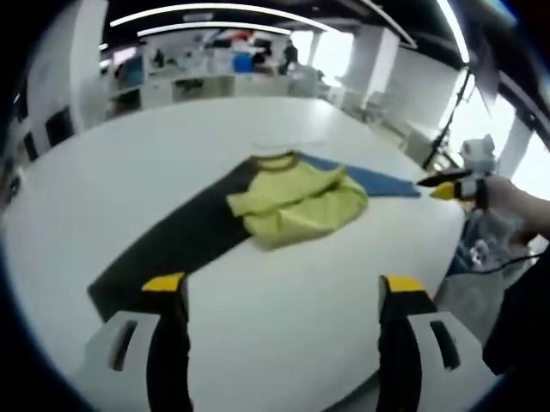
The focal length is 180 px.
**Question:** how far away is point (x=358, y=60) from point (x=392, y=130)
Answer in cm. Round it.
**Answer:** Roughly 197 centimetres.

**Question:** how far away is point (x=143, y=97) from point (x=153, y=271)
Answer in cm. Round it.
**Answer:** Roughly 218 centimetres.

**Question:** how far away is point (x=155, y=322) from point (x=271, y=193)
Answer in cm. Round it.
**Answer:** Roughly 32 centimetres.

